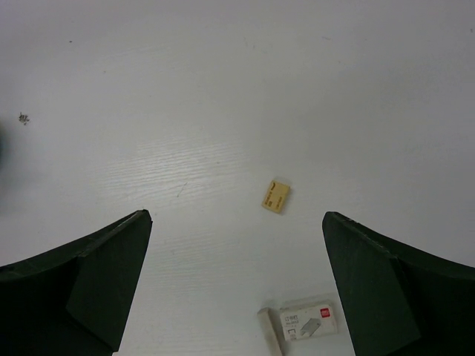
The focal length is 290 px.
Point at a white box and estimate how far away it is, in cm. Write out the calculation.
Location: (307, 320)
Endpoints: (282, 325), (334, 316)
Span in the image = sqrt((334 - 282)**2 + (325 - 316)**2) = 53 px
Real span ~ 5.3 cm
Depth = focal length * real span / span in the image = 290 * 5.3 / 53 = 29.0 cm
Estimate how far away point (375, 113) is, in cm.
33.0
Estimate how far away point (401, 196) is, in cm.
31.0
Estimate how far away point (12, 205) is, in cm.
40.1
